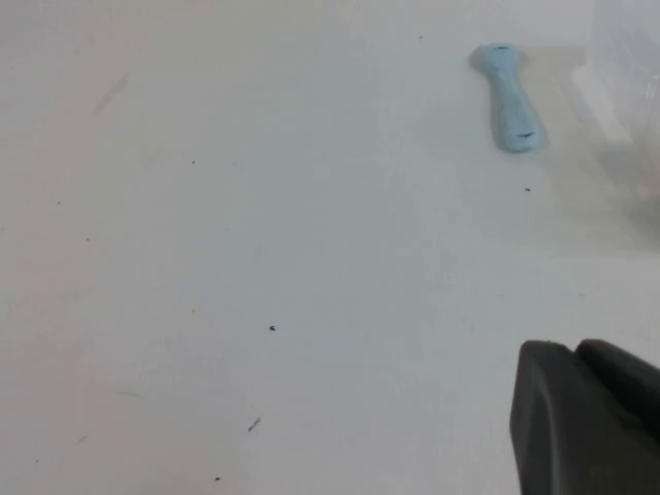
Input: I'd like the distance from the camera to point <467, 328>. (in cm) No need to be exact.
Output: around 29cm
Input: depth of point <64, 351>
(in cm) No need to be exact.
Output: around 31cm
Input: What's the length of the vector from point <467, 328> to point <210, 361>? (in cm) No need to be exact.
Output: around 12cm
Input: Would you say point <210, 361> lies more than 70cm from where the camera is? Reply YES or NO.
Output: NO
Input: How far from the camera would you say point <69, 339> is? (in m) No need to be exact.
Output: around 0.31m
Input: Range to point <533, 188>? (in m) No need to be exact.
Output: around 0.37m
